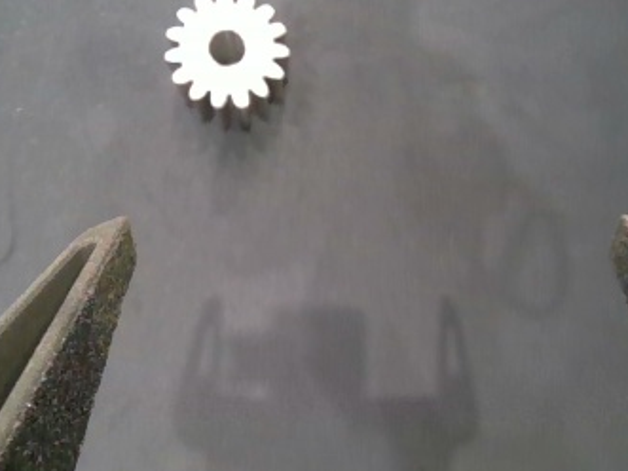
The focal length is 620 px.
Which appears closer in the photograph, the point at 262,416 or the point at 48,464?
the point at 48,464

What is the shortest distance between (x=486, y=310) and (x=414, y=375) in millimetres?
45

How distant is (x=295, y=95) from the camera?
0.290 m

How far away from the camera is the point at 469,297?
283 millimetres

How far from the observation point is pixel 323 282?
0.281m

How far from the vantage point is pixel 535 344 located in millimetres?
282

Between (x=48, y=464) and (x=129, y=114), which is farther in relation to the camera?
(x=129, y=114)

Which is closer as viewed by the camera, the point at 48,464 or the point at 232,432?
the point at 48,464

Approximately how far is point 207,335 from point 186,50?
12.3 centimetres

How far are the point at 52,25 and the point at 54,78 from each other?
2.5 centimetres

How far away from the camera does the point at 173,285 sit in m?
0.278

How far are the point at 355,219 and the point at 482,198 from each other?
0.198 ft

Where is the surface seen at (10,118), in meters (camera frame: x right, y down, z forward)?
(-0.138, -0.053, 0.283)

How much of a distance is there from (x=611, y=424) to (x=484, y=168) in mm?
132

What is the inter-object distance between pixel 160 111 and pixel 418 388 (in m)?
0.173

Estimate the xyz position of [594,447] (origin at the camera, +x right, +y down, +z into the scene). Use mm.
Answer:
(129, 98, 278)

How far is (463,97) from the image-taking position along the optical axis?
0.293 metres

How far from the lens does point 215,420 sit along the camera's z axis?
0.894 feet

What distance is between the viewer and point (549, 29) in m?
0.298

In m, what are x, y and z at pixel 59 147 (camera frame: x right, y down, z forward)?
(-0.116, -0.040, 0.282)

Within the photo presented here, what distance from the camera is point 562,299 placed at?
284mm
